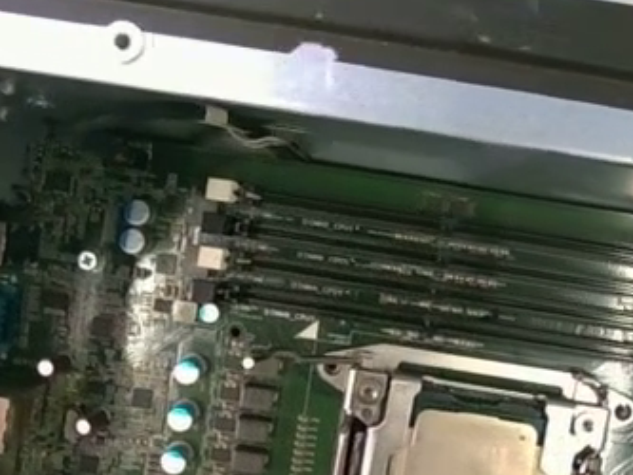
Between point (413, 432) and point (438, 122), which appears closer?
point (438, 122)

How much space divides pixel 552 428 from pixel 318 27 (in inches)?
7.03

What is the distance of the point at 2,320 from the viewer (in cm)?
23.7

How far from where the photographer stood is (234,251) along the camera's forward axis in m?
0.228

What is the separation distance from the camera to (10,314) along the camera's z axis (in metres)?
0.240

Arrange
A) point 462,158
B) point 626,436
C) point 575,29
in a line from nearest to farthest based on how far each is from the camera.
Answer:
point 575,29 → point 462,158 → point 626,436

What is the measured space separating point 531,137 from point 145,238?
17.1 cm

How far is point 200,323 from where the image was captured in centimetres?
24.0

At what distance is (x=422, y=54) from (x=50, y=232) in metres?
0.182

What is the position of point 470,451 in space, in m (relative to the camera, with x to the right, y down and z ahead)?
(0.048, 0.066, 0.231)

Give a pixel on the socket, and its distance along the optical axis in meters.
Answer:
[582, 474], 0.231 meters

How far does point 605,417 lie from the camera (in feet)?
0.765

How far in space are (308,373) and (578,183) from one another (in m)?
0.100

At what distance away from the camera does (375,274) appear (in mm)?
238

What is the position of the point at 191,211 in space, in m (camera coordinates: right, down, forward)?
(-0.040, -0.008, 0.241)

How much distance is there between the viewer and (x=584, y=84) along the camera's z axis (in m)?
0.090

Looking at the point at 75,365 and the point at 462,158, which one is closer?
the point at 462,158

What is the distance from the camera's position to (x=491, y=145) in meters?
0.093
